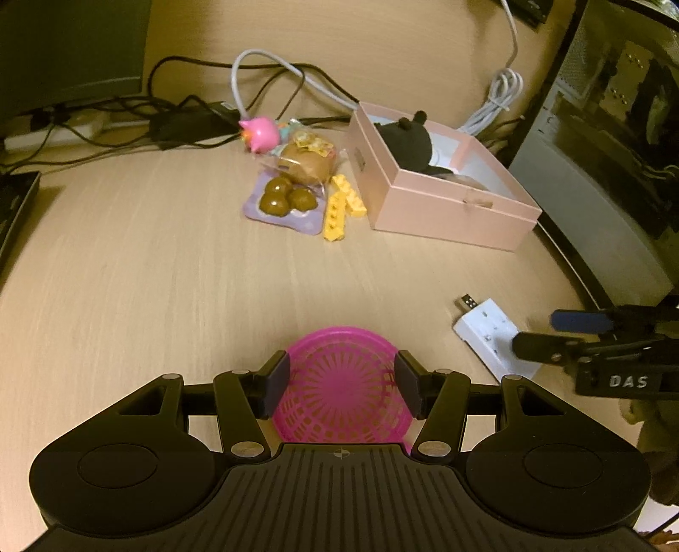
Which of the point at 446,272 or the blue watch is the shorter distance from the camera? I can't find the blue watch in this picture.
Where in the image can you see a hub? 492,336
